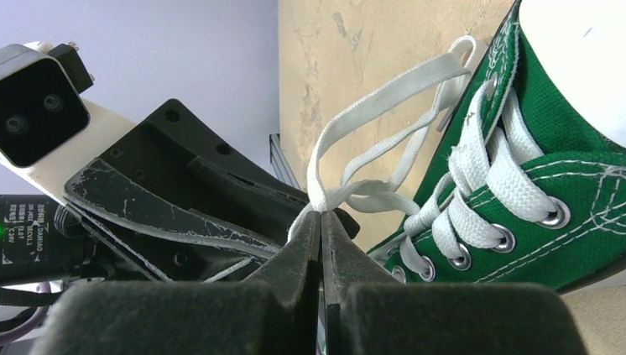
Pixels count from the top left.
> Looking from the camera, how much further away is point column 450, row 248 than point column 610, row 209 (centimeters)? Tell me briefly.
About 3.7 centimeters further away.
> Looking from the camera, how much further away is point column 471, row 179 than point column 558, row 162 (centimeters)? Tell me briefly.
About 2.8 centimeters further away.
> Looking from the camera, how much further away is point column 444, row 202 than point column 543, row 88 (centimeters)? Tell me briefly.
About 3.3 centimeters further away.
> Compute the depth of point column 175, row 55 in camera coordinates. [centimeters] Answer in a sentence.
It's 62.5 centimeters away.
